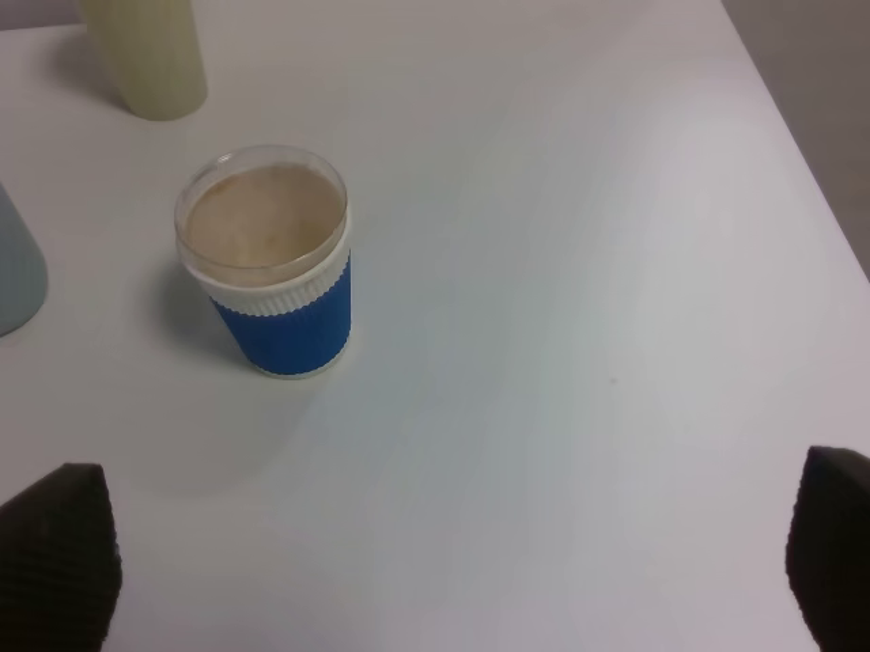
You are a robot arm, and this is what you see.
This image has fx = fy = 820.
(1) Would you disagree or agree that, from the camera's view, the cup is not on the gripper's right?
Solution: Agree
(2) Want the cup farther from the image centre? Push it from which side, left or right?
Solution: Right
